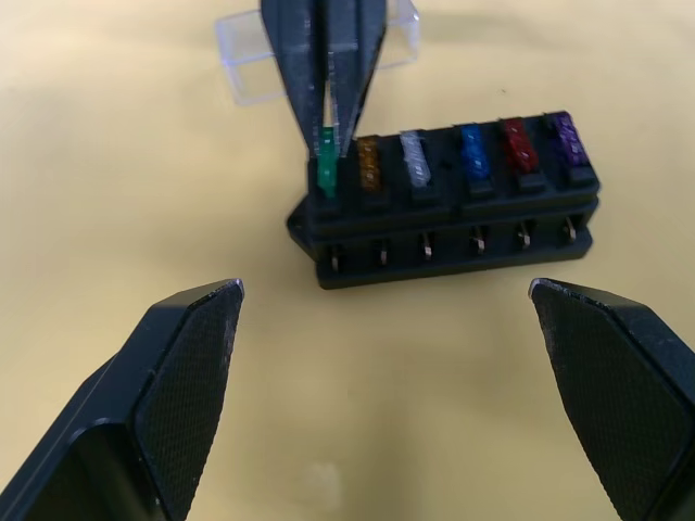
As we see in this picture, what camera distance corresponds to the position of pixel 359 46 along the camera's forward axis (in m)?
0.12

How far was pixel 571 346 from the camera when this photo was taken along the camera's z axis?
0.279 feet

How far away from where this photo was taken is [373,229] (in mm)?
139

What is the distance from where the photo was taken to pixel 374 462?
0.13 m

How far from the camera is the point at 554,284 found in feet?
0.31

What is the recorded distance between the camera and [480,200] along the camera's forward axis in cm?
13.5

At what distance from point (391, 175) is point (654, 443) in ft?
0.33

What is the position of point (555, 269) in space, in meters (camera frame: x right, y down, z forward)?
(0.076, 0.004, 0.155)

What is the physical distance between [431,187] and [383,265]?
0.03 m

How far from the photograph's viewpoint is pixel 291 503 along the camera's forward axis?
120 millimetres

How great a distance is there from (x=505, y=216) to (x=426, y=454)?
7.8 centimetres

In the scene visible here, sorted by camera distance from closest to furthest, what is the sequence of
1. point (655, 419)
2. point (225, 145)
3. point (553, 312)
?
point (655, 419) → point (553, 312) → point (225, 145)

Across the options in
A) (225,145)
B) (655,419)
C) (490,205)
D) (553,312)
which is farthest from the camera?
(225,145)

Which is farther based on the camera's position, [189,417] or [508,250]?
[508,250]

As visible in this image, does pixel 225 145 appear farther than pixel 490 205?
Yes

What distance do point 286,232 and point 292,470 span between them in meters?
0.09

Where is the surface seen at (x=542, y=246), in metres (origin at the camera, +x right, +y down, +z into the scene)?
(0.068, -0.004, 0.147)

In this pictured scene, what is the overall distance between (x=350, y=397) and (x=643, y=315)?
88 millimetres

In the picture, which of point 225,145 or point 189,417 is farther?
point 225,145

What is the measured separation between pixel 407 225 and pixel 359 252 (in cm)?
1.9

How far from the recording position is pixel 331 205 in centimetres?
13.6

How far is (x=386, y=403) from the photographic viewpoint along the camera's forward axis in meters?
0.13

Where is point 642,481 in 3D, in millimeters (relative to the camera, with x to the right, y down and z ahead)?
(45, 34, 64)
